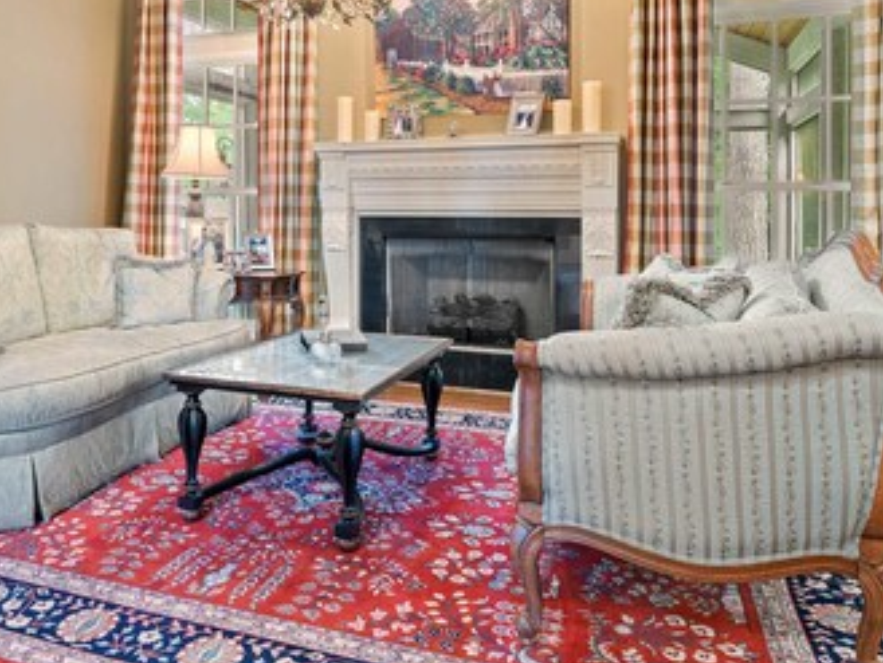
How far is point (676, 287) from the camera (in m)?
2.395
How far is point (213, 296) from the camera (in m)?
3.986
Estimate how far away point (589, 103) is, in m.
4.594
